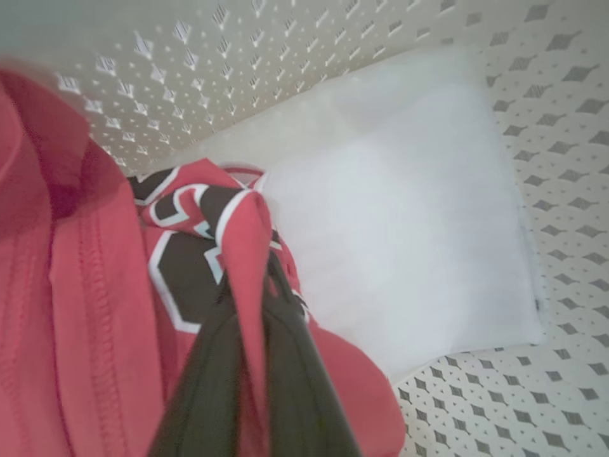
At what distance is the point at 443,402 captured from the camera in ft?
0.65

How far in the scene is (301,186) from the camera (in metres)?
0.17

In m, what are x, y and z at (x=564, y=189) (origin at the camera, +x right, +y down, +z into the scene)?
(0.116, -0.018, 0.149)

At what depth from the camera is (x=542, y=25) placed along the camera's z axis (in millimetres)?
114

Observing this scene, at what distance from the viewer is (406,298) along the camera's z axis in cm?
19.3

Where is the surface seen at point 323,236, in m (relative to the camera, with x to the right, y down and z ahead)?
(0.010, 0.004, 0.176)

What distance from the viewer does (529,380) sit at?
0.18 metres

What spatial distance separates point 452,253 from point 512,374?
7.5cm

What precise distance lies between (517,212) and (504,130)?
45mm

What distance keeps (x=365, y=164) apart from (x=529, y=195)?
81 millimetres

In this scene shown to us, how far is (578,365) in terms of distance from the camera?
0.547 feet

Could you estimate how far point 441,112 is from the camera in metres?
0.17

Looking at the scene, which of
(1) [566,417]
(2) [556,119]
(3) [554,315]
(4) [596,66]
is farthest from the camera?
(3) [554,315]

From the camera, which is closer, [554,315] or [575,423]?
[575,423]

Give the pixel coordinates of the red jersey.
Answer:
(214, 209)

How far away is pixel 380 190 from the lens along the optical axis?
178 millimetres

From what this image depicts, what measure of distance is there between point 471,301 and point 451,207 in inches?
2.46

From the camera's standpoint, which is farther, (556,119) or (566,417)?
(566,417)
